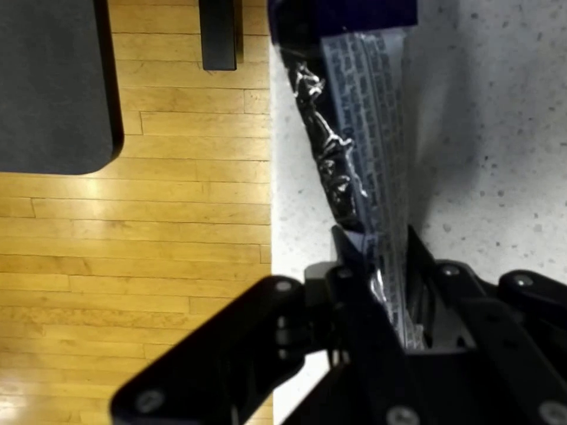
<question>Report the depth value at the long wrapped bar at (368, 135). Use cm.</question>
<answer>13.0 centimeters</answer>
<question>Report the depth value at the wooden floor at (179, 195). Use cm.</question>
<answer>113.4 centimeters</answer>
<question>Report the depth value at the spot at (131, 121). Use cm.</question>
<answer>105.9 centimeters</answer>
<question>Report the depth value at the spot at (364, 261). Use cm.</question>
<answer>14.1 centimeters</answer>
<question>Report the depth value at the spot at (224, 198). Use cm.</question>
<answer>112.9 centimeters</answer>
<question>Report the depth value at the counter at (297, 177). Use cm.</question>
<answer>17.3 centimeters</answer>
